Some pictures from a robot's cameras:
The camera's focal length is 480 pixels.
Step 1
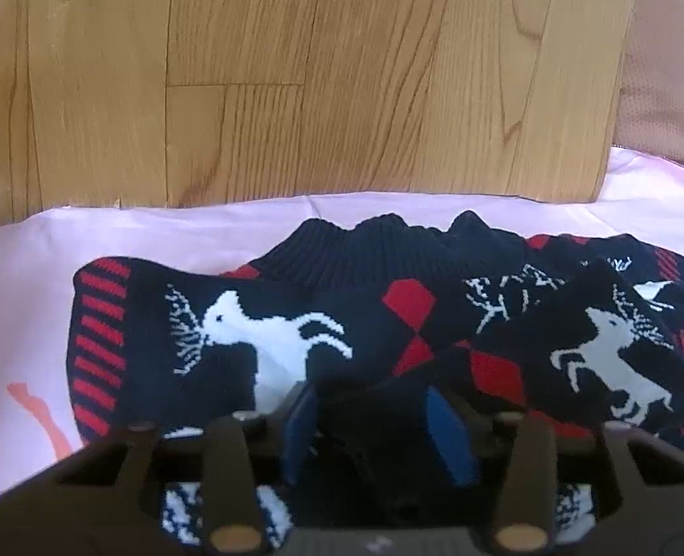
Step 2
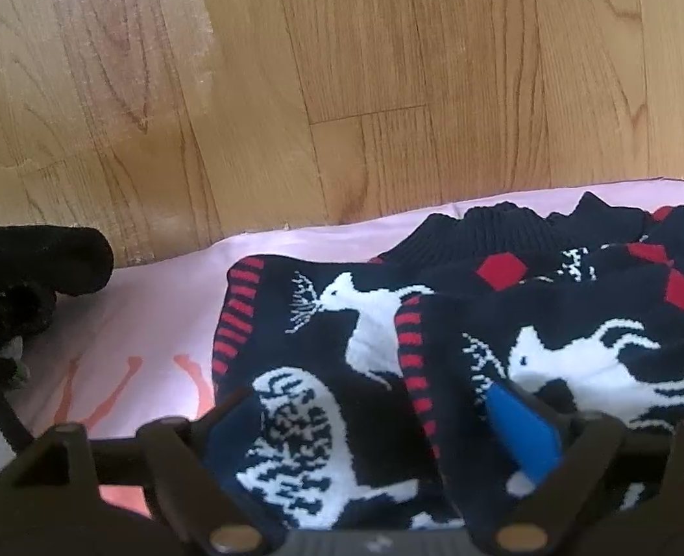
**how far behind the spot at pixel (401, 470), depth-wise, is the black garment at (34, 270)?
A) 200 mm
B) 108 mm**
B

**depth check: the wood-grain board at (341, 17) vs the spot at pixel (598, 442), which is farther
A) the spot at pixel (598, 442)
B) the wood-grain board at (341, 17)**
B

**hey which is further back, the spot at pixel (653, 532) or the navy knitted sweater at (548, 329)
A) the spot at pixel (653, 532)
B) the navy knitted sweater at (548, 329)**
B

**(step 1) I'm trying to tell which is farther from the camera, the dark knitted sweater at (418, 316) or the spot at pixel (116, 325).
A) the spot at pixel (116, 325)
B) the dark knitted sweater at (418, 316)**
B

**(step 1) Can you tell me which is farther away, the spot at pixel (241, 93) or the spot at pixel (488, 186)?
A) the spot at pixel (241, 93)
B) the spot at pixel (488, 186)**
B

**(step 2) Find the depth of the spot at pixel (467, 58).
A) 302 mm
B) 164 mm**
A

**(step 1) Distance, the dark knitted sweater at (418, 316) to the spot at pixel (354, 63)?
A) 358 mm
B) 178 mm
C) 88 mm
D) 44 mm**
B

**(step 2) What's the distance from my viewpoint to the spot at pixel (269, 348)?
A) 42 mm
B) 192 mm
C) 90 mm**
B

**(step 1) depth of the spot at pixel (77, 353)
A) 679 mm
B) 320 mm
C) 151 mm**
C

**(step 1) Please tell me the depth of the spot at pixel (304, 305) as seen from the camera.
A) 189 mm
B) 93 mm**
A

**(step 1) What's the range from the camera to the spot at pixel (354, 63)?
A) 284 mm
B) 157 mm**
A

